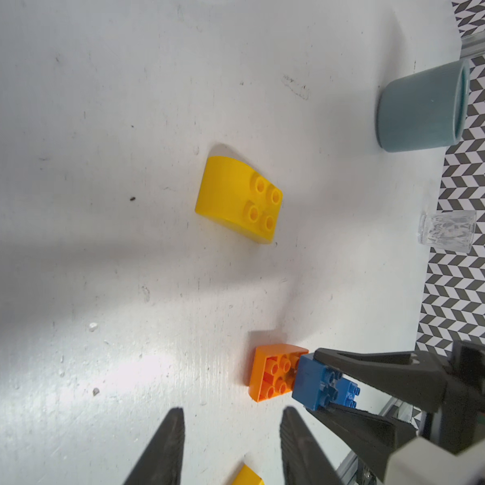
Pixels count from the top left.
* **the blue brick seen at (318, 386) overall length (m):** 0.05
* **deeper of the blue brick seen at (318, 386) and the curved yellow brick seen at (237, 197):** blue brick
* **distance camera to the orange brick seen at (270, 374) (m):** 0.20
